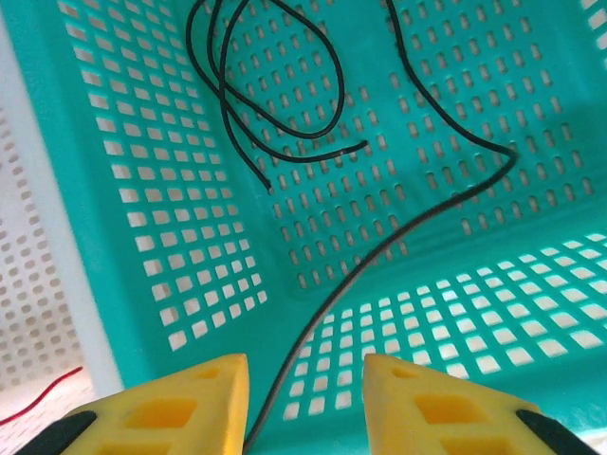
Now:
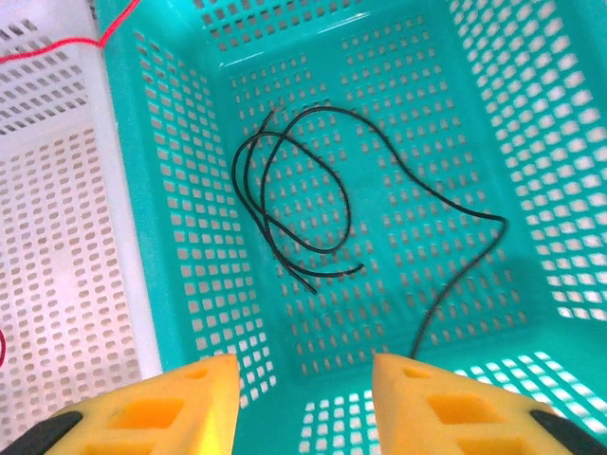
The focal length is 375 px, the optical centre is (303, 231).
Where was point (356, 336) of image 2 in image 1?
[364, 235]
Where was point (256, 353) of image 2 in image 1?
[236, 262]
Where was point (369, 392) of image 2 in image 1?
[385, 300]
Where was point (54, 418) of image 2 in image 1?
on the gripper
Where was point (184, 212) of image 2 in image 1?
[107, 72]
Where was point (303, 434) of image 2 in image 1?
[301, 355]
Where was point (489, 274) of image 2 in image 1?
[540, 133]
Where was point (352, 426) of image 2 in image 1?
[363, 339]
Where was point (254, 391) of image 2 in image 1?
[235, 307]
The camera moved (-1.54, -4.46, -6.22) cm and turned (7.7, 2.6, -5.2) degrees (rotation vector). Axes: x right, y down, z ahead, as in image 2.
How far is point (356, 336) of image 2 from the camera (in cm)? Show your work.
Same point in image 1: (364, 235)
Lens distortion: small
With the camera's turn undone = (364, 235) rotated by (-7.7, -2.6, 5.2) degrees = (344, 290)
Shift in y = 290 - 336 = -46 px
Pixels from centre = 290 - 231 = 59 px
Depth = (focal length * move down - pixels from centre * move ahead) / shift = (375 * (-4.46) - 59 * (-6.22)) / (-46) = (-1672.5 - (-366.98)) / (-46) = -1305.52 / (-46) = 28.4 cm
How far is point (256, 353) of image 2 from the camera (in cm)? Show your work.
Same point in image 1: (236, 262)
Lens distortion: small
With the camera's turn undone = (236, 262) rotated by (-7.7, -2.6, 5.2) degrees = (212, 307)
Shift in y = 307 - 353 = -46 px
Pixels from centre = 307 - 231 = 76 px
Depth = (focal length * move down - pixels from centre * move ahead) / shift = (375 * (-4.46) - 76 * (-6.22)) / (-46) = (-1672.5 - (-472.72)) / (-46) = -1199.78 / (-46) = 26.1 cm
